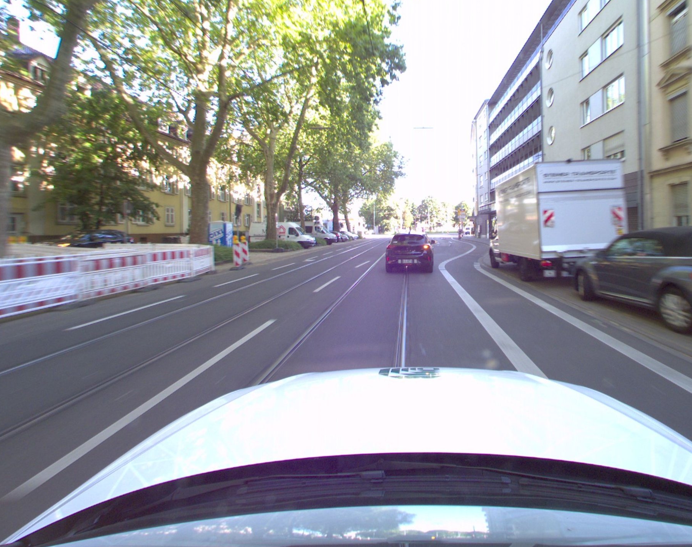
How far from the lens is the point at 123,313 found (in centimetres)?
813

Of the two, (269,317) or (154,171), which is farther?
(154,171)

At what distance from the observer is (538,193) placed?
8435mm

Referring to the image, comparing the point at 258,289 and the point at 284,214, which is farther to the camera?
the point at 284,214

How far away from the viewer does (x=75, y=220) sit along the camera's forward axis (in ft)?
92.4

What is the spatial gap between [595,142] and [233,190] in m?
42.5

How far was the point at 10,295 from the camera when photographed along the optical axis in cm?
928

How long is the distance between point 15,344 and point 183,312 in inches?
91.2

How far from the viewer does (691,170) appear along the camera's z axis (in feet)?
37.7

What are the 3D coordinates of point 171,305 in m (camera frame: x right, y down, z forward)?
(-3.56, 0.60, 8.66)

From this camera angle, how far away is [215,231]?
1036 inches

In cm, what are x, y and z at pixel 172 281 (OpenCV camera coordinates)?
(-544, 14, 1323)

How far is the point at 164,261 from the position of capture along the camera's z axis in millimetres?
12371

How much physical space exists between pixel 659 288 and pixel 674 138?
479 inches

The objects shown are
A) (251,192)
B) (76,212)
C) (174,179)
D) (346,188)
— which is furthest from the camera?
(251,192)

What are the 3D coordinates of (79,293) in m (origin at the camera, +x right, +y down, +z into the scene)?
(-5.84, 0.34, 9.53)

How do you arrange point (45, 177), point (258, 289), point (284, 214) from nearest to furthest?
point (258, 289)
point (45, 177)
point (284, 214)

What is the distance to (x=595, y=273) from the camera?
22.3 ft

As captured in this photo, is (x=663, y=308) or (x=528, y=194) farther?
(x=528, y=194)

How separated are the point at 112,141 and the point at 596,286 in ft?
91.4

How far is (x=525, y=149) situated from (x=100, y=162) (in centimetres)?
3374

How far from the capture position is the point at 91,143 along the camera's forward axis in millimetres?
23370

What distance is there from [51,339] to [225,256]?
13.8 m
